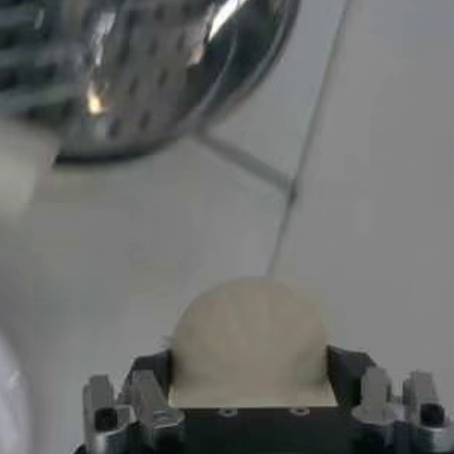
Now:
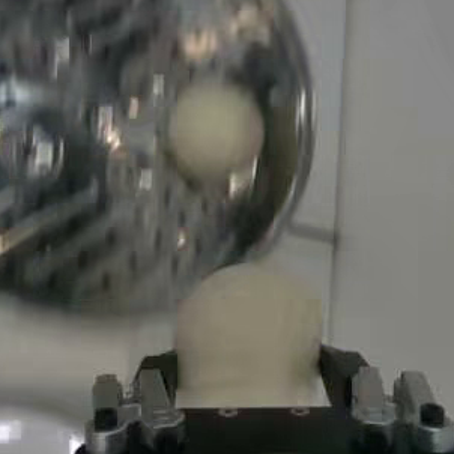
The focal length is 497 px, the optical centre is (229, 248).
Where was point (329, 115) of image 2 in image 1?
[315, 68]
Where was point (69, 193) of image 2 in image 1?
[15, 2]
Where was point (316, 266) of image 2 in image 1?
[266, 212]
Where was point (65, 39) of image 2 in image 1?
out of view
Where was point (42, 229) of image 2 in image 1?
out of view
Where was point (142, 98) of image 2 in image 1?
out of view
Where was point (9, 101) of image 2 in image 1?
out of view
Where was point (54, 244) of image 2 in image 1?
out of view
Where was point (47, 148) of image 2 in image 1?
out of view
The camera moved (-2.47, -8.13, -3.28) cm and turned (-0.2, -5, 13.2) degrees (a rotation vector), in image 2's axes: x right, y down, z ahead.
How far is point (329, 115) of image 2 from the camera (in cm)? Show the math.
In image 1: (315, 68)
Lens distortion: small
With the camera's turn undone = (315, 68) rotated by (0.2, 5, -13.2) degrees = (315, 43)
Disparity in y = 43 - 115 = -72 px
Pixels from centre = 43 - 248 = -205 px
Depth = (focal length * move down - pixels from centre * move ahead) / disparity = (497 * (-8.13) - (-205) * (-3.28)) / (-72) = (-4040.61 - 672.4) / (-72) = -4713.01 / (-72) = 65.5 cm
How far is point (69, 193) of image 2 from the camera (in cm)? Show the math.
In image 1: (15, 2)
Lens distortion: small
With the camera's turn undone = (15, 2) rotated by (0.2, 5, -13.2) degrees = (16, 58)
Disparity in y = 58 - 193 = -135 px
Pixels from centre = 58 - 248 = -190 px
Depth = (focal length * move down - pixels from centre * move ahead) / disparity = (497 * (-8.13) - (-190) * (-3.28)) / (-135) = (-4040.61 - 623.2) / (-135) = -4663.81 / (-135) = 34.5 cm
